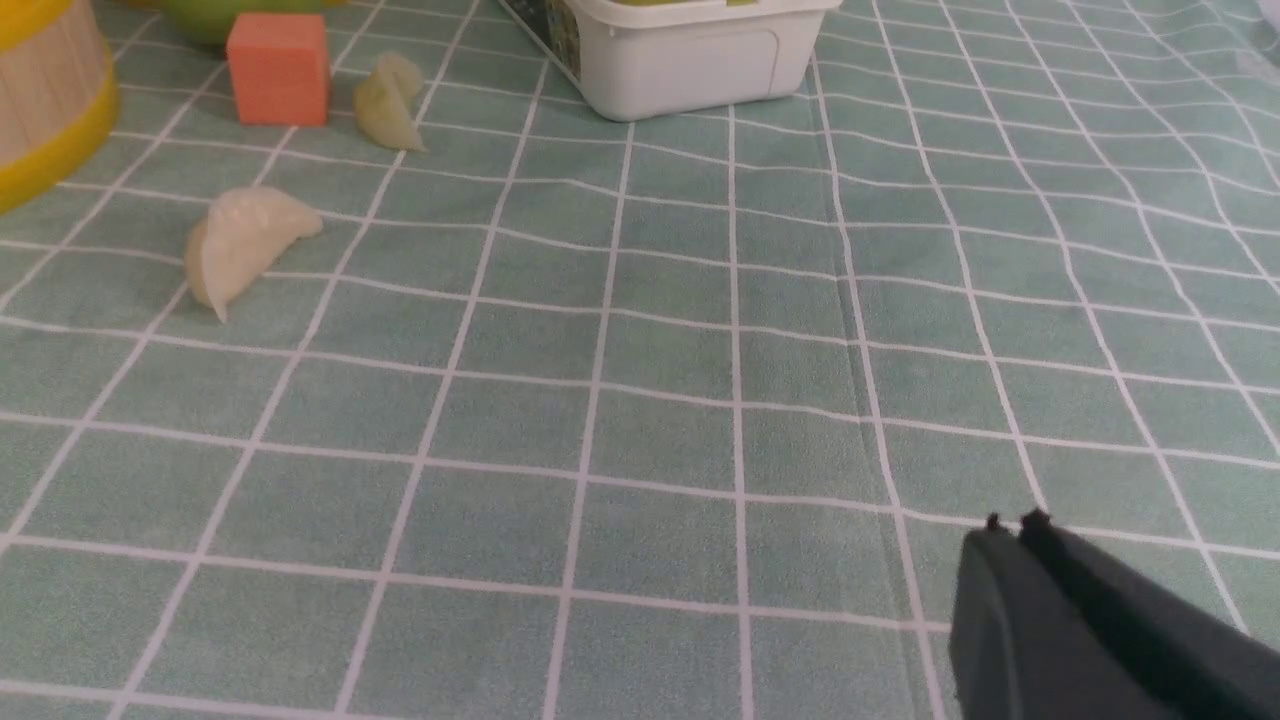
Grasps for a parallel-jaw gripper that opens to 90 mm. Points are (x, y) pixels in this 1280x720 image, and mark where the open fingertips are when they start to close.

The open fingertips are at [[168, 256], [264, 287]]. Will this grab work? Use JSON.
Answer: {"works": true}

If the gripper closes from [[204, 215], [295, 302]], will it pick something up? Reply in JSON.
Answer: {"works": true}

